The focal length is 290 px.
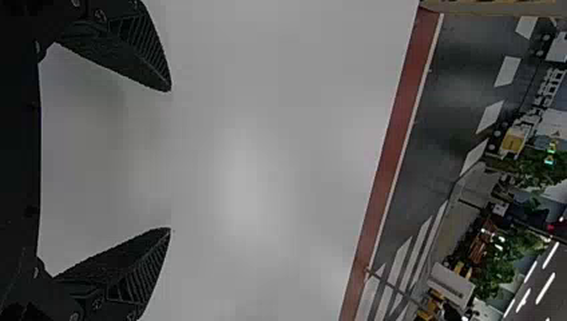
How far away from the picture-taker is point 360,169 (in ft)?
1.561

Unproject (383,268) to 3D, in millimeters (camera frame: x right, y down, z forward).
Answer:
(1379, 1511, 4000)

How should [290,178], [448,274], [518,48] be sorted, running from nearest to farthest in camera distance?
[290,178] → [518,48] → [448,274]

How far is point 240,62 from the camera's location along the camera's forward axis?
23.8 centimetres

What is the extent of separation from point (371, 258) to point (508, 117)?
7.041 meters

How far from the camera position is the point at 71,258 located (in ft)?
0.639

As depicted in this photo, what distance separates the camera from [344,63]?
1.119 ft

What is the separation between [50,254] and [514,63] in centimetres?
781.1

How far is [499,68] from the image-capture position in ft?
16.591

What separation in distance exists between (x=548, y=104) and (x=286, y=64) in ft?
38.681

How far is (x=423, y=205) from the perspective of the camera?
14.633 ft

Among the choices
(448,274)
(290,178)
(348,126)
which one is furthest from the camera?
(448,274)

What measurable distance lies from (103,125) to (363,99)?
1.049 feet

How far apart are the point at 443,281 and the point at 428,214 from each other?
2.802m

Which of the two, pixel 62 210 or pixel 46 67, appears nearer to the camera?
pixel 46 67

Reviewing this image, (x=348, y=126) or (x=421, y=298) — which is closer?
(x=348, y=126)

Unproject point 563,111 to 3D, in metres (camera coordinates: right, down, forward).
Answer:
(8.282, -1.410, 8.494)

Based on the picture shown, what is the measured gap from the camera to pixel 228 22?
217 millimetres

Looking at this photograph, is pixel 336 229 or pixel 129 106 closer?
pixel 129 106

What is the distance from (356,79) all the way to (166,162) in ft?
0.851

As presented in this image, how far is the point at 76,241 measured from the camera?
0.194 m

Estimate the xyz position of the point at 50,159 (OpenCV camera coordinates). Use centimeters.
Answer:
(-13.6, 0.0, 16.7)

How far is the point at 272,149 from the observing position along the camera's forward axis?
0.997 feet
